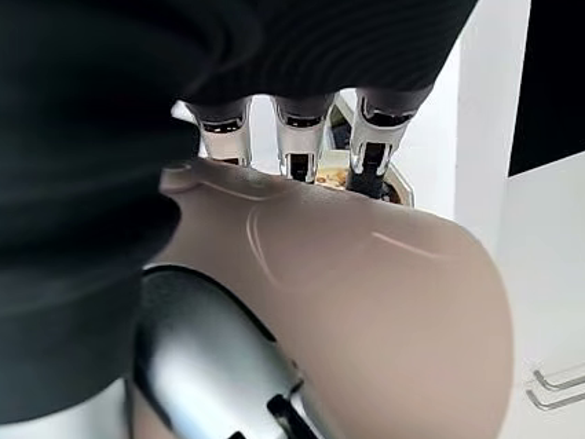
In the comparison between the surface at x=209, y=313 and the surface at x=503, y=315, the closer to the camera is the surface at x=209, y=313.
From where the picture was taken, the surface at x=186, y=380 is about 6.8 cm away.
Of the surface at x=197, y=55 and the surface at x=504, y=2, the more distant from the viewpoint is the surface at x=504, y=2.
